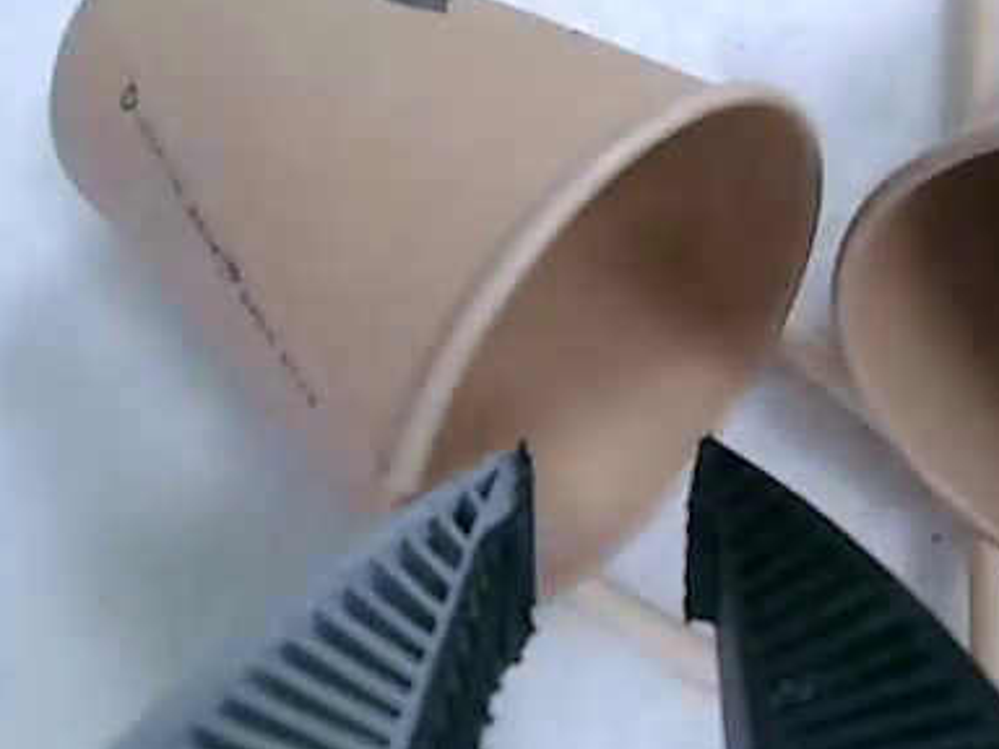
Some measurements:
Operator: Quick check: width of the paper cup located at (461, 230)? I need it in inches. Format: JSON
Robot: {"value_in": 2.1}
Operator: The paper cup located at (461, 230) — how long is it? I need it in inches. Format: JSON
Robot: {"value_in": 3.7}
